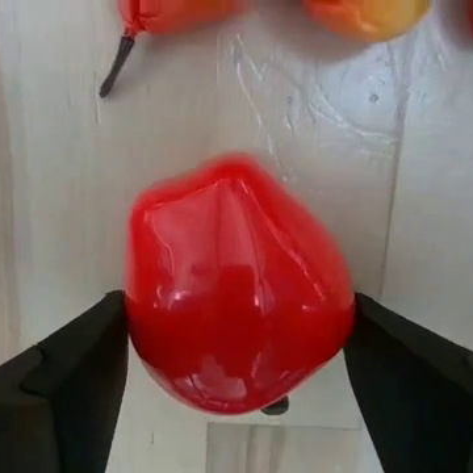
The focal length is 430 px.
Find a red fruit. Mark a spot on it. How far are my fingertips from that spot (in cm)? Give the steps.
Where the fingertips would meet: at (238, 310), depth ~ 10.9 cm
Red fruit: at (241, 294), depth ~ 8.2 cm
Forward = object depth - fingertip depth = 8.2 - 10.9 = -2.7 cm
Right of the fingertips ~ -0.2 cm
Down from the fingertips ~ -0.7 cm
Total distance = sqrt(forward**2 + right**2 + down**2) = sqrt((-2.7)**2 + (-0.2)**2 + (-0.7)**2) = 2.8 cm
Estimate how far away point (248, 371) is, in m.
0.085
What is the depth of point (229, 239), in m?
0.083
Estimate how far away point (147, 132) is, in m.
0.101
